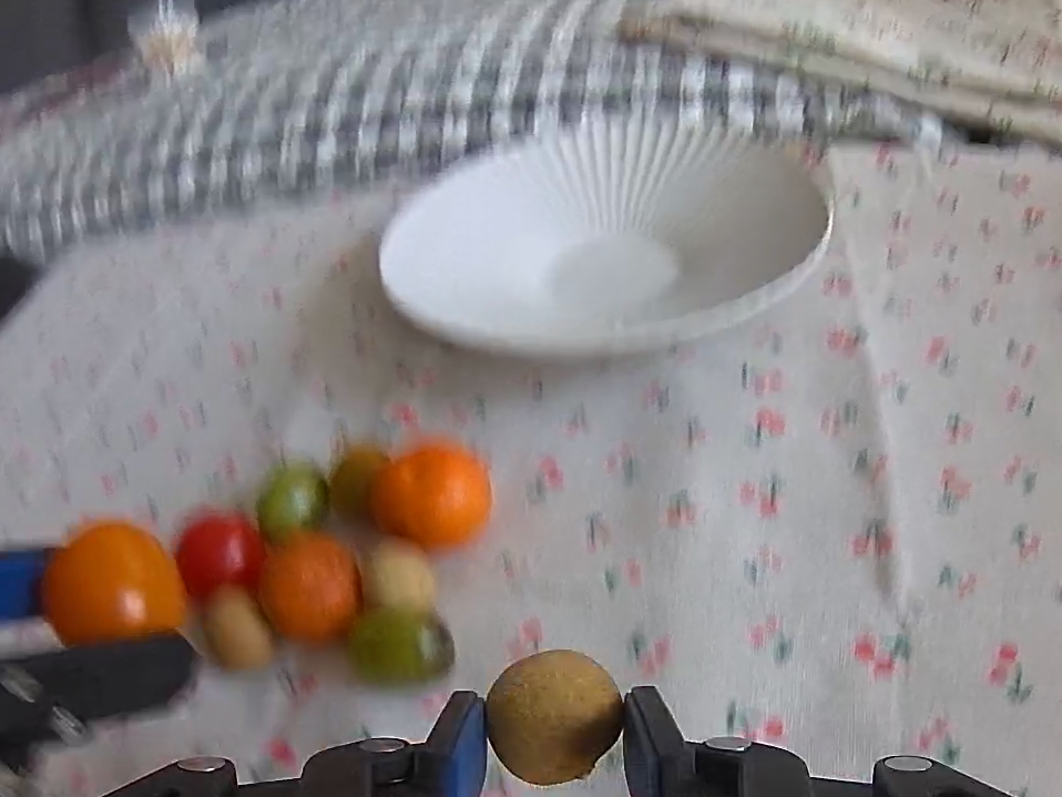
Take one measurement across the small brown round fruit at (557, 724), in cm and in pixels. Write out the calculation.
True span ~ 2.2 cm
Edges: (540, 653), (571, 781)
Span in pixels = sqrt((571 - 540)**2 + (781 - 653)**2) = 132 px
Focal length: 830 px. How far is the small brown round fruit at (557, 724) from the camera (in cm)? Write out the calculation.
Depth = focal length * true span / span in pixels = 830 * 2.2 / 132 = 13.8 cm
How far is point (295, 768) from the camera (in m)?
0.248
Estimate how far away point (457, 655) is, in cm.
26.8
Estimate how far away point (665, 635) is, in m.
0.258
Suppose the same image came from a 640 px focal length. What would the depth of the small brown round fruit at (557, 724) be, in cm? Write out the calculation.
Depth = focal length * true span / span in pixels = 640 * 2.2 / 132 = 10.7 cm
